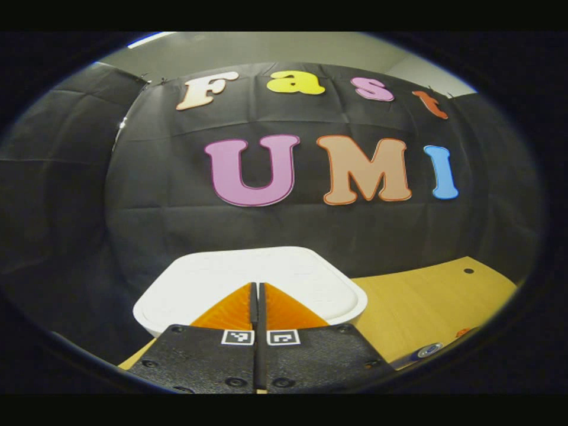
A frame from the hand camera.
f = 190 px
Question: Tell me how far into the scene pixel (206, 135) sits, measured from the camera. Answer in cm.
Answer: 56.8 centimeters

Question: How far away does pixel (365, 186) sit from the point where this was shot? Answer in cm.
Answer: 57.5 centimeters

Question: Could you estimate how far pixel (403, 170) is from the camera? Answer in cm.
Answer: 54.9 centimeters

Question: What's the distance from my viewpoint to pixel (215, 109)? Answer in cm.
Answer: 56.1 centimeters

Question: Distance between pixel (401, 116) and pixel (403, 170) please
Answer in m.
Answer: 0.261 meters

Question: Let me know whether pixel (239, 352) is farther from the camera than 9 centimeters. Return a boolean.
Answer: False

